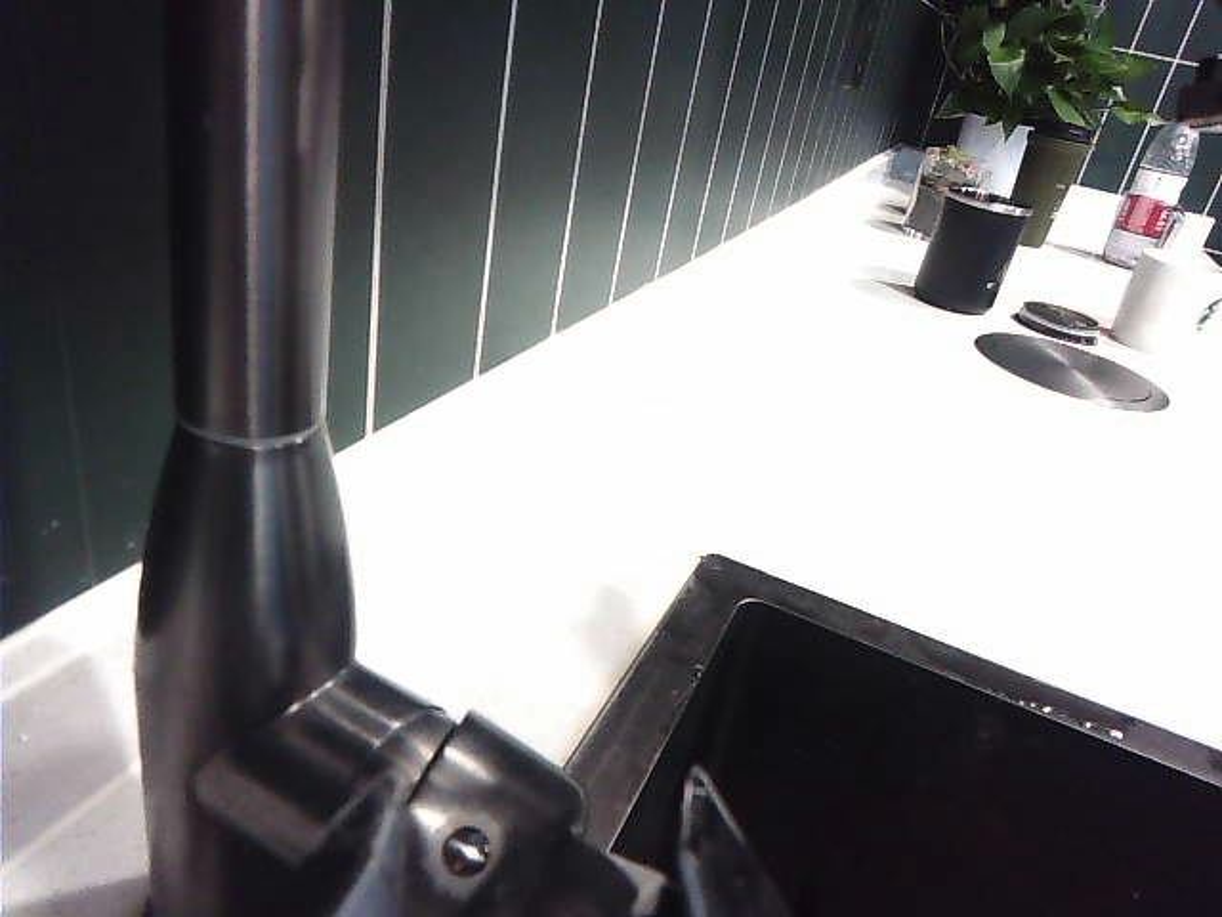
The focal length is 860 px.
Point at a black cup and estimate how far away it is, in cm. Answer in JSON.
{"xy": [972, 251], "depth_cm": 84.9}
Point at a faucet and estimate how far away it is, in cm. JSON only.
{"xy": [251, 383], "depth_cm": 13.9}
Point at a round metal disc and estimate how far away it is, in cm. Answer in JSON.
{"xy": [1070, 369], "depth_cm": 77.3}
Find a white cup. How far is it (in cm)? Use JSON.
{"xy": [1169, 295], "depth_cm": 88.5}
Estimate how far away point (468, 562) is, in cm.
36.9
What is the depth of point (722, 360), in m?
0.642
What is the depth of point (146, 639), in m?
0.160
